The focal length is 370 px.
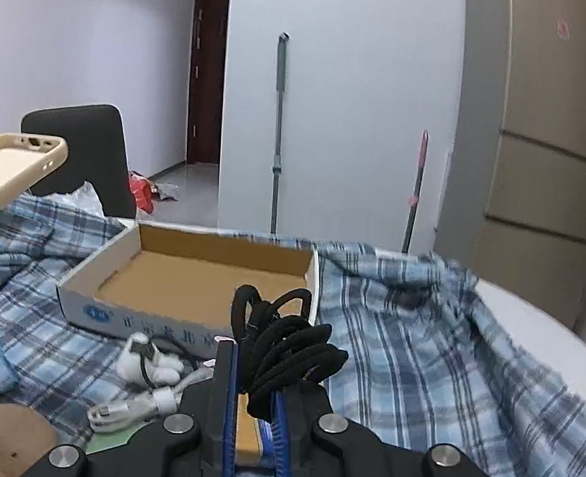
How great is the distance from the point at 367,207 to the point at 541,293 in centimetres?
77.7

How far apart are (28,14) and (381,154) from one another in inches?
81.22

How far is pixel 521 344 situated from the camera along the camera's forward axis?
0.385 metres

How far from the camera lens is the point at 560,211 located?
0.922m

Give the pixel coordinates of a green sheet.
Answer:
(116, 442)

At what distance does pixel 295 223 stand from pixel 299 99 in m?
0.520

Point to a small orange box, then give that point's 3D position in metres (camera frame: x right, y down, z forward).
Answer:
(249, 433), at (-0.025, 0.125, 0.214)

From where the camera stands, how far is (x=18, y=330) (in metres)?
0.288

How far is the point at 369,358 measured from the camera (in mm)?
329

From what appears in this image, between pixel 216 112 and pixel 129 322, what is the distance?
4102 mm

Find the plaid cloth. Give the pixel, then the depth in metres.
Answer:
(430, 366), 0.330 metres

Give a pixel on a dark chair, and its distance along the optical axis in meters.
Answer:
[80, 149], 1.029 meters

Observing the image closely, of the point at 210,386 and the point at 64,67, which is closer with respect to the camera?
the point at 210,386

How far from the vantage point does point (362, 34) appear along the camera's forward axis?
127.9 centimetres

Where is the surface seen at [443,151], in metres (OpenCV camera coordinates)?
(0.617, -0.352, 1.396)

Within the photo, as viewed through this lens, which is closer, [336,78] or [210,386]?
[210,386]

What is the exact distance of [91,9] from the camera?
1972 millimetres

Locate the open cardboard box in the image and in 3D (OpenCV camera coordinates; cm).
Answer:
(201, 276), at (-11.1, 4.6, 44.0)

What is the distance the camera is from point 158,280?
0.416 meters

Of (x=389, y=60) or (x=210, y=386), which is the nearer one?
(x=210, y=386)

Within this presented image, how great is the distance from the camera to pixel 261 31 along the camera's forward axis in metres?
1.321

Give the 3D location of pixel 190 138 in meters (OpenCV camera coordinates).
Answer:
(-1.195, -1.203, 4.198)
